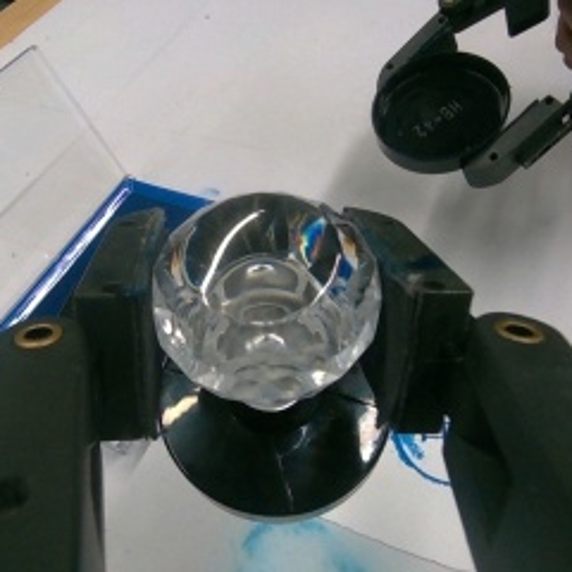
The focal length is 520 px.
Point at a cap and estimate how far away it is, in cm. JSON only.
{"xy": [442, 110], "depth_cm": 21.4}
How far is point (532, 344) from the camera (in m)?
0.074
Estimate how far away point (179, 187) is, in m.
0.315
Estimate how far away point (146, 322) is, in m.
0.082
